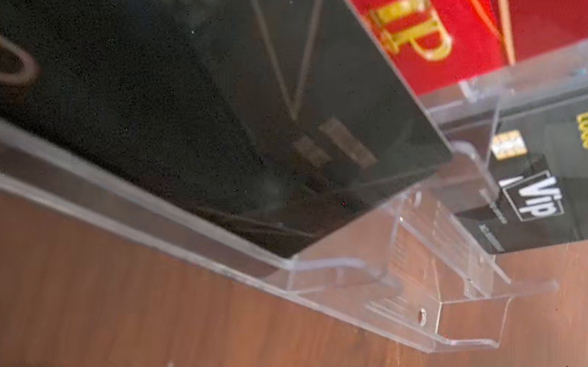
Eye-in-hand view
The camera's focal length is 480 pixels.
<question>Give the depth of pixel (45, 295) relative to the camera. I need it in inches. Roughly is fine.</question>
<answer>From the viewpoint of this photo, pixel (45, 295) is 4 inches away.</answer>
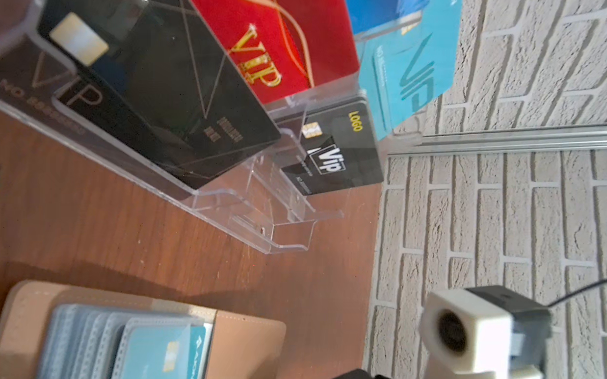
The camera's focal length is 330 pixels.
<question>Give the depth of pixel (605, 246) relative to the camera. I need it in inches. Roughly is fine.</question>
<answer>From the viewpoint of this photo, pixel (605, 246) is 29 inches away.</answer>
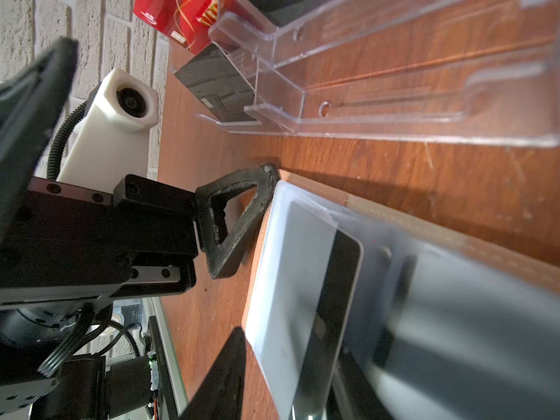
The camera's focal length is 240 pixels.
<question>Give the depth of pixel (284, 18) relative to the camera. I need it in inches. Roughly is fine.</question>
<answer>From the viewpoint of this photo, pixel (284, 18) is 4 inches away.</answer>
